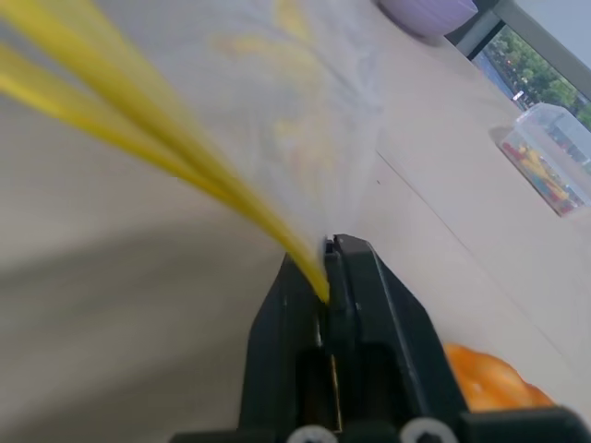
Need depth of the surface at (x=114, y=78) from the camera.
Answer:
I'd estimate 8.6 cm.
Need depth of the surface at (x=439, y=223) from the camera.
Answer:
I'd estimate 22.7 cm.
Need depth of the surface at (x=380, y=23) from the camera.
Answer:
I'd estimate 40.4 cm.
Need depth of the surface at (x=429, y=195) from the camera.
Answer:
I'd estimate 24.2 cm.
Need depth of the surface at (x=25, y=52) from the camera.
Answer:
I'd estimate 12.0 cm.
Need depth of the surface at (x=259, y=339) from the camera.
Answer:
I'd estimate 6.4 cm.
